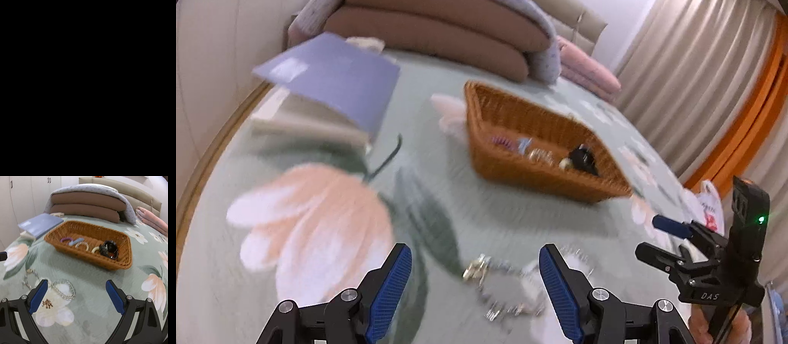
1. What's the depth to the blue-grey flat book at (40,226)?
37.3 cm
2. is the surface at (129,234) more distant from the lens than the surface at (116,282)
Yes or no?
Yes
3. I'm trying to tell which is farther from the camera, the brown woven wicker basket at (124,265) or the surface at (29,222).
The surface at (29,222)
